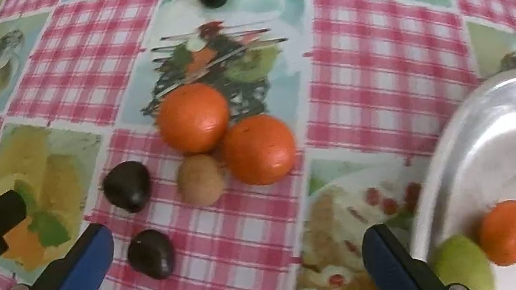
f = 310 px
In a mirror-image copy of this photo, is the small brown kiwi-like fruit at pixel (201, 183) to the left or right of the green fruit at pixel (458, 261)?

right

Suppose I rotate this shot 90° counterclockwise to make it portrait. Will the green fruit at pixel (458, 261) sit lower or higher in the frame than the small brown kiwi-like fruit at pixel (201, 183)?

higher

